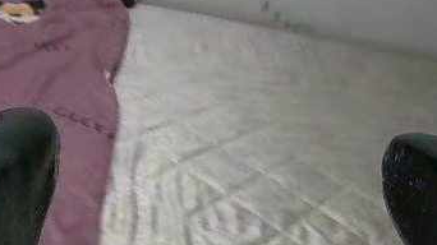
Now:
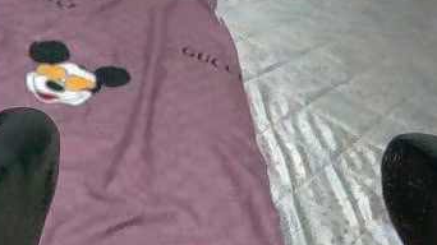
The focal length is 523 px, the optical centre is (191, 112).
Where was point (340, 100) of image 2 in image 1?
[219, 158]
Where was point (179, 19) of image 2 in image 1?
[65, 81]
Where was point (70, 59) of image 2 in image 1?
out of view
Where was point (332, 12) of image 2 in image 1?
[248, 72]
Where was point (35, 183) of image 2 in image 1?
on the gripper
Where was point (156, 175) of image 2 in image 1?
out of view
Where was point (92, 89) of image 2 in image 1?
out of view
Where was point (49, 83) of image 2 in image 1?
out of view
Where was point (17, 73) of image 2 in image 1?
out of view
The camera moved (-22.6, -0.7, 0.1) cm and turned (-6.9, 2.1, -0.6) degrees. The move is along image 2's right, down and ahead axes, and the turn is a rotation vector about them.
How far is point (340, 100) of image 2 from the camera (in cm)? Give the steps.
In image 1: (219, 158)
Lens distortion: small
Without the rotation = (219, 158) rotated by (6.9, -2.1, 0.6) degrees = (200, 95)
Parallax in x = 200 - 340 = -140 px
Pixels from centre = 200 - 191 = 9 px
Depth = (focal length × move right - pixels from centre × move ahead) / parallax = (523 × (-22.6) - 9 × 0.1) / (-140) = (-11819.8 - 0.9) / (-140) = -11820.7 / (-140) = 84.4 cm
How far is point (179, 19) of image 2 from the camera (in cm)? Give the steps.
In image 1: (65, 81)
Lens distortion: small
Without the rotation = (65, 81) rotated by (6.9, -2.1, 0.6) degrees = (43, 15)
Parallax in x = 43 - 179 = -136 px
Pixels from centre = 43 - 191 = -148 px
Depth = (focal length × move right - pixels from centre × move ahead) / parallax = (523 × (-22.6) - (-148) × 0.1) / (-136) = (-11819.8 - (-14.8)) / (-136) = -11805 / (-136) = 86.8 cm
